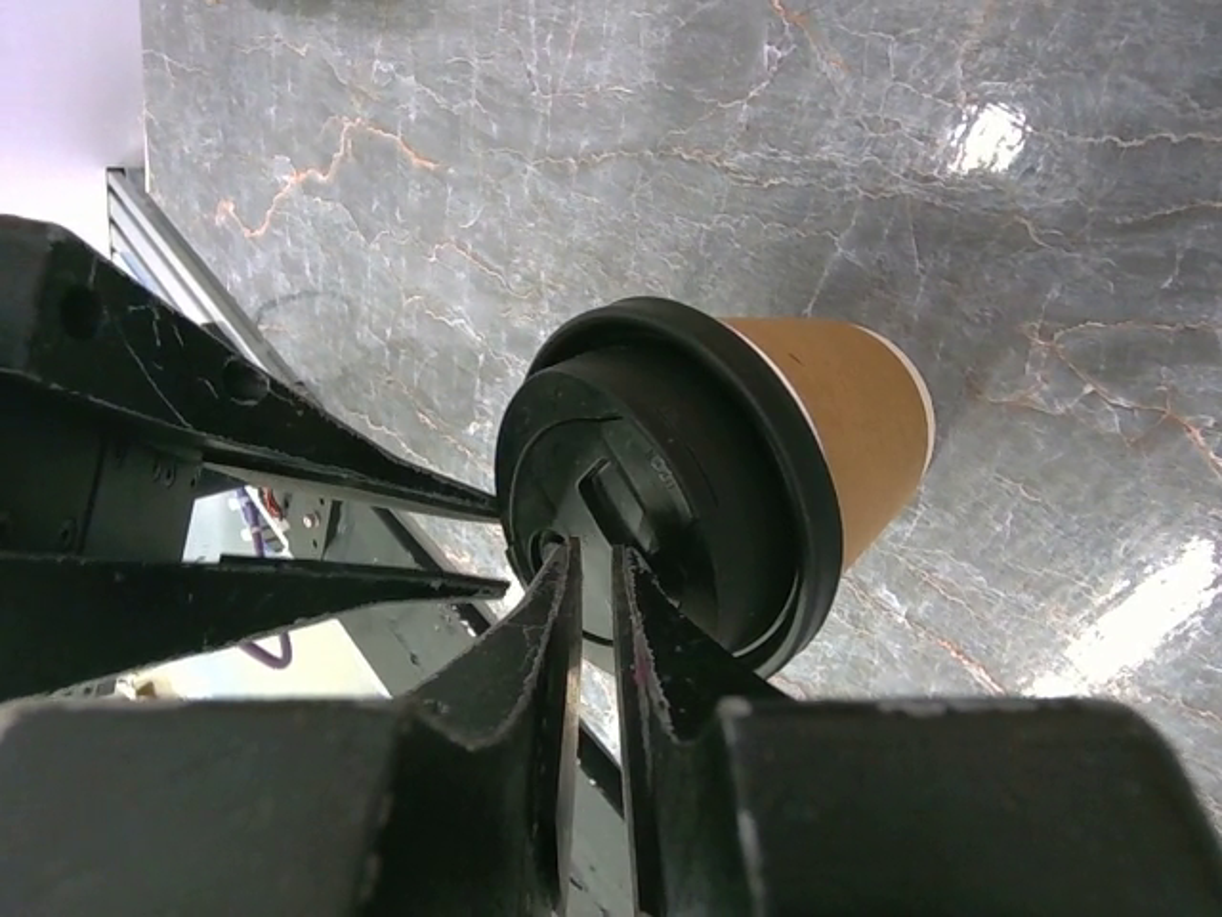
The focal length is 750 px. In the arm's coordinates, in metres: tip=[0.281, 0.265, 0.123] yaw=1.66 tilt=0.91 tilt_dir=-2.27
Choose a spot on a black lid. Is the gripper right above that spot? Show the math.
Black lid: at (646, 428)
Where the gripper would land: (608, 560)
Gap right in the picture ≈ 0.015 m
Gap up in the picture ≈ 0.030 m
Picture right, in the arm's axes = (cos(yaw), sin(yaw)) = (cos(1.66), sin(1.66)) = (-0.089, 0.996)
Picture up, in the arm's axes = (-sin(yaw), cos(yaw)) = (-0.996, -0.089)
Move = gap right × picture right + gap up × picture up = 0.015 × (-0.089, 0.996) + 0.030 × (-0.996, -0.089) = (-0.031, 0.012) m
Goal = tip + move = (0.281, 0.265) + (-0.031, 0.012) = (0.250, 0.277) m
Distance to move = √((-0.031)² + 0.012²) = 0.033 m
Lined up (within 0.02 m)? 0.033 ≥ 0.02, so no
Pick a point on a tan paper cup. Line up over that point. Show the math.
Tan paper cup: at (863, 392)
Where the gripper would land: (608, 560)
Gap right in the picture ≈ 0.027 m
Gap up in the picture ≈ 0.030 m
Picture right, in the arm's axes = (cos(yaw), sin(yaw)) = (cos(1.66), sin(1.66)) = (-0.089, 0.996)
Picture up, in the arm's axes = (-sin(yaw), cos(yaw)) = (-0.996, -0.089)
Move = gap right × picture right + gap up × picture up = 0.027 × (-0.089, 0.996) + 0.030 × (-0.996, -0.089) = (-0.032, 0.024) m
Goal = tip + move = (0.281, 0.265) + (-0.032, 0.024) = (0.249, 0.289) m
Distance to move = √((-0.032)² + 0.024²) = 0.040 m
Lined up before the move (within 0.02 m)? 0.040 ≥ 0.02, so no
